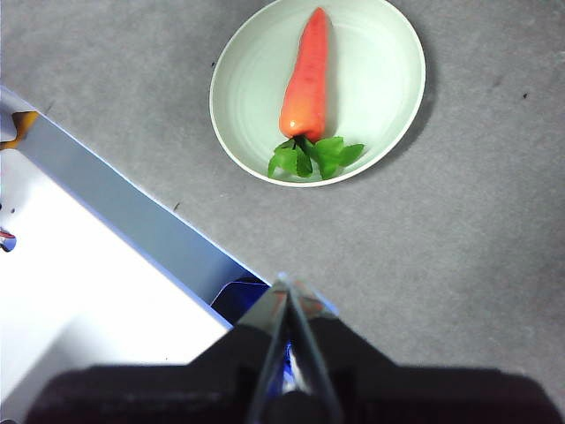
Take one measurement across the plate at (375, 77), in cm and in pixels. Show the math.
Actual size ~ 19.7 cm
Edge pixels: (210, 93), (422, 93)
Size in pixels = 422 - 210 = 212 px
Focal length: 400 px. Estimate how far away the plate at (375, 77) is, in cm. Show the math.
Distance from the camera = focal length * actual size / size in pixels = 400 * 19.7 / 212 = 37.2 cm
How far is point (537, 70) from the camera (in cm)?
33.7
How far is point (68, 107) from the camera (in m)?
0.47
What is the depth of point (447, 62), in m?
0.36
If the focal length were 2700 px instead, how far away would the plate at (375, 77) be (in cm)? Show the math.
Distance from the camera = focal length * actual size / size in pixels = 2700 * 19.7 / 212 = 250.9 cm
